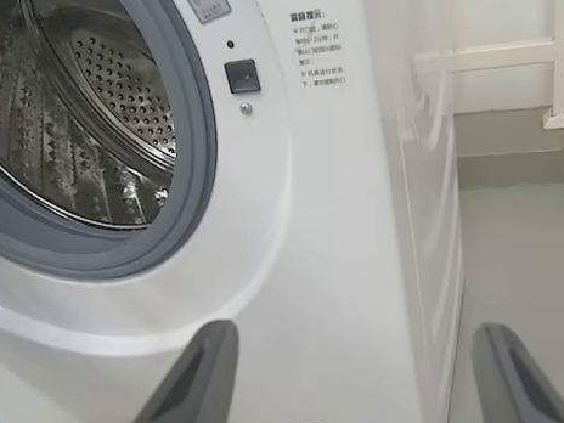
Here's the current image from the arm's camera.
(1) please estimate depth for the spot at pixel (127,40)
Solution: 738 millimeters
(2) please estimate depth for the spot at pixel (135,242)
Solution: 512 millimeters
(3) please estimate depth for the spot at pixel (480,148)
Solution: 1092 millimeters
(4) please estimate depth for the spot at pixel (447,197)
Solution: 686 millimeters
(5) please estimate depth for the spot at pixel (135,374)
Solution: 571 millimeters
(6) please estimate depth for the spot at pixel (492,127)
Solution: 1156 millimeters
